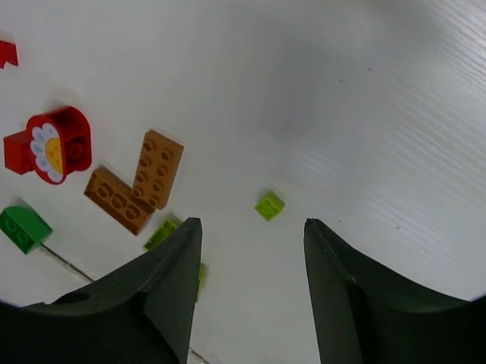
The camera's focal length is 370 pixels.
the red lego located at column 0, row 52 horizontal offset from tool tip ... left by 21 cm
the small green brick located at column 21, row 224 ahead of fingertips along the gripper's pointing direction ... 13 cm
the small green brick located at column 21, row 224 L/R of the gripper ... left
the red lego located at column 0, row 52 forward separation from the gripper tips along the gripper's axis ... 20 cm
